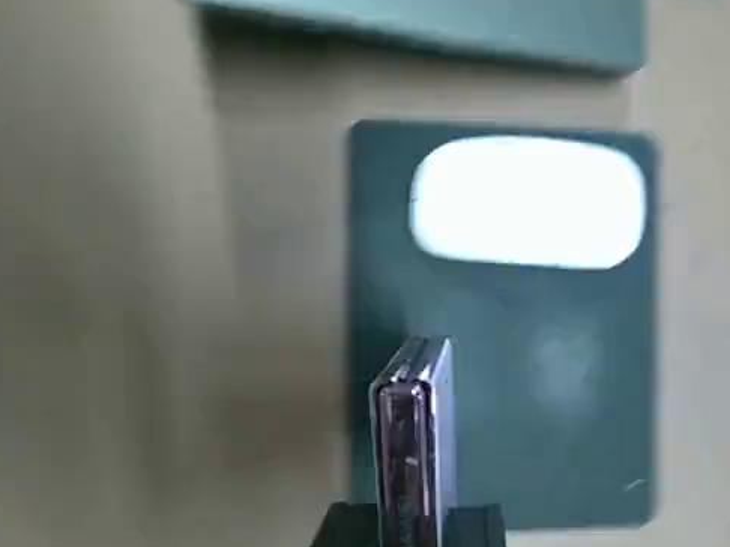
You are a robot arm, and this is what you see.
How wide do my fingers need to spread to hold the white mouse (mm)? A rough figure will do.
62 millimeters.

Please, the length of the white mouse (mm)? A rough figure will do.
118 millimeters.

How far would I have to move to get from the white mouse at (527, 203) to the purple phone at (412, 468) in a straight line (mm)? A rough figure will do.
191 millimeters.

